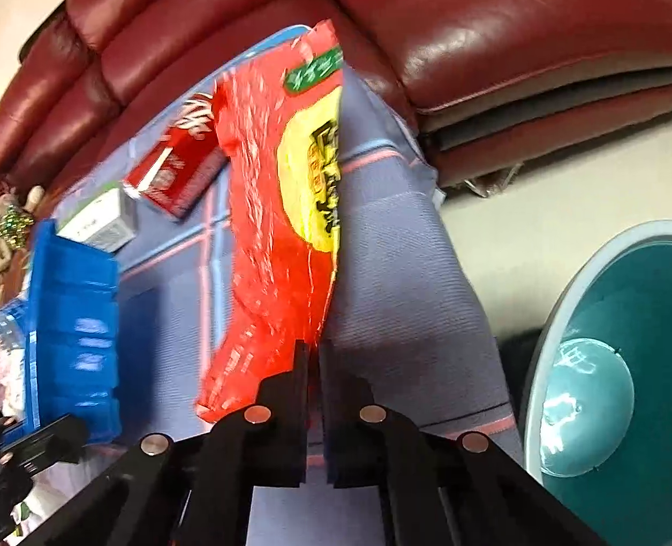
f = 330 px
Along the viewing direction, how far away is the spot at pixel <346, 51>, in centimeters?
36.8
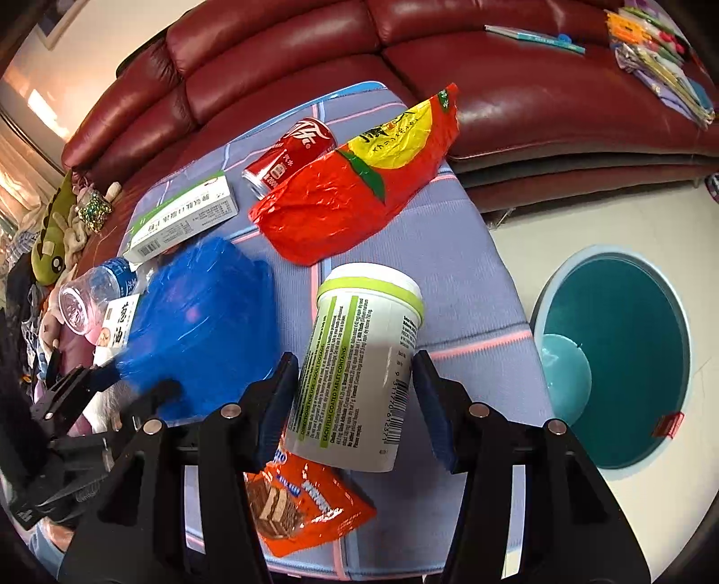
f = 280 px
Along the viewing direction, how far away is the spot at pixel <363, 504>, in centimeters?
13.2
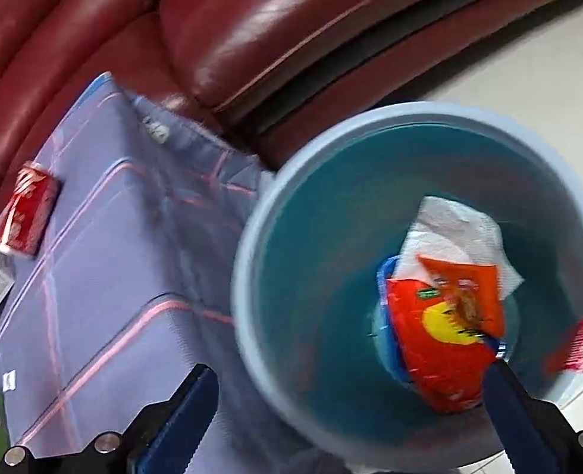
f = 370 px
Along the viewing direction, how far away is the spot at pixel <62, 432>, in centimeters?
21.6
